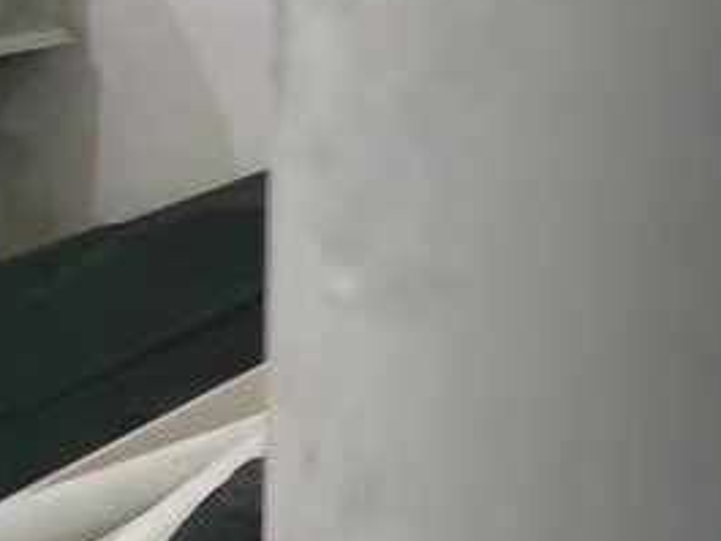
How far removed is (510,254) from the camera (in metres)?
0.047

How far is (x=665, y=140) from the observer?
0.044 metres

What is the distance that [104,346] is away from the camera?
638 mm

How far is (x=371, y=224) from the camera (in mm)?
51

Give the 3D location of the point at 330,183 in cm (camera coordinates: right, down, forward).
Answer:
(-0.1, -0.4, 5.3)

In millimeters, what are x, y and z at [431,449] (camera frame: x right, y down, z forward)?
(3, 9, 51)

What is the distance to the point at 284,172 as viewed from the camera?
2.22 inches

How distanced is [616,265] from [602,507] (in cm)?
1.1

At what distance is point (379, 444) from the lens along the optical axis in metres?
0.053

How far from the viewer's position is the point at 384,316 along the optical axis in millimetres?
51

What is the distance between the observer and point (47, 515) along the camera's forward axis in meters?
0.436

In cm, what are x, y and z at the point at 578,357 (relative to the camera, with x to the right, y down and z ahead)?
(0.9, 0.4, 4.7)

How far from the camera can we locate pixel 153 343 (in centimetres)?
64.5

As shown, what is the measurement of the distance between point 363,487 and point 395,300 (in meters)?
0.010
